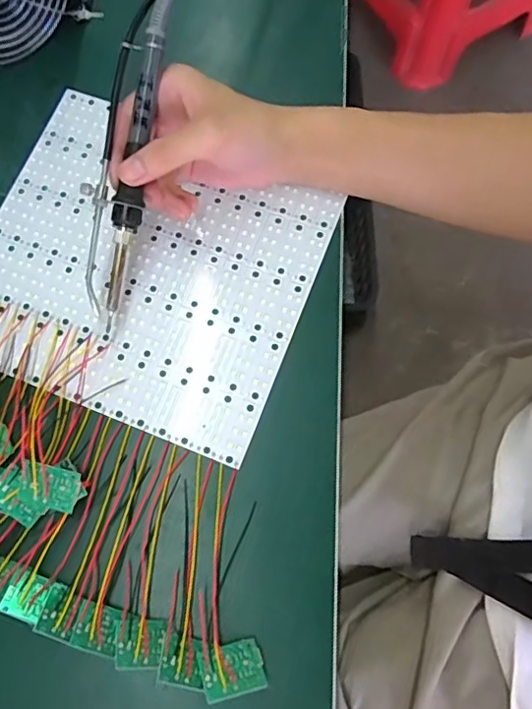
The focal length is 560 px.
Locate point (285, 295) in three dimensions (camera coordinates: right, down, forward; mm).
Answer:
(12, -41, 396)

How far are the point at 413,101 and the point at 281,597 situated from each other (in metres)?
1.264

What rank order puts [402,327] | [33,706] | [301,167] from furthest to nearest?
[402,327] → [301,167] → [33,706]

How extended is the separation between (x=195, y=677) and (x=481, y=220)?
35.4 cm

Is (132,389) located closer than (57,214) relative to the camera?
Yes

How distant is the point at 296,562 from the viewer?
39.5 centimetres

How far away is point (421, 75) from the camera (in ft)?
4.496

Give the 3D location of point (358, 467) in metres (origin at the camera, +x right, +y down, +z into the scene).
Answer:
(0.078, 0.099, 0.495)

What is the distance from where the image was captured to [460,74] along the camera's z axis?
1.375 m

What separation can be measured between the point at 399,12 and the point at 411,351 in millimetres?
744

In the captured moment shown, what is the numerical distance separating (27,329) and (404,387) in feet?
2.831

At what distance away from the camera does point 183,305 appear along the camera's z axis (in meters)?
0.389

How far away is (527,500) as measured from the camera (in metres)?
0.446

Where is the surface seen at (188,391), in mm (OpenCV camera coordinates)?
(-54, 25, 372)

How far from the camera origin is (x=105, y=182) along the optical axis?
35.6 cm

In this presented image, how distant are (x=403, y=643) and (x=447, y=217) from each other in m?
0.332

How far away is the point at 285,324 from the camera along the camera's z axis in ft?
1.276

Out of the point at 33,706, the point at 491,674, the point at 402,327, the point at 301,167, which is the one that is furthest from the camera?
the point at 402,327

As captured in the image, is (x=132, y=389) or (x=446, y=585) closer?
(x=132, y=389)

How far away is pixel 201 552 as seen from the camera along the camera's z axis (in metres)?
0.344

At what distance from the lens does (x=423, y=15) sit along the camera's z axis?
4.181 ft

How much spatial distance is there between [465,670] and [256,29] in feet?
1.751

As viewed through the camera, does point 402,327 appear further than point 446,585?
Yes
